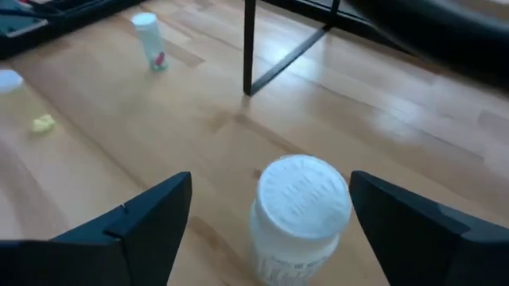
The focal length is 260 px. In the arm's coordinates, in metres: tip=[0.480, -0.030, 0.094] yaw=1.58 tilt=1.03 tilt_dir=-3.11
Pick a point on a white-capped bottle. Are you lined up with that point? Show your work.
White-capped bottle: pixel (300, 214)
Going straight down, the gripper lands at: (277, 195)
Gap right in the image ≈ 0.010 m
Gap up in the image ≈ -0.008 m
Image right, in the arm's axes = (cos(yaw), sin(yaw)) = (cos(1.58), sin(1.58)) = (-0.009, 1.000)
Image up, in the arm's axes = (-sin(yaw), cos(yaw)) = (-1.000, -0.009)
Move = gap right × image right + gap up × image up = 0.010 × (-0.009, 1.000) + (-0.008) × (-1.000, -0.009) = (0.008, 0.010) m
New position = tip + move = (0.480, -0.030) + (0.008, 0.010) = (0.488, -0.020) m
Distance to move = √(0.008² + 0.010²) = 0.013 m
Lined up (within 0.02 m)? 0.013 < 0.02, so yes
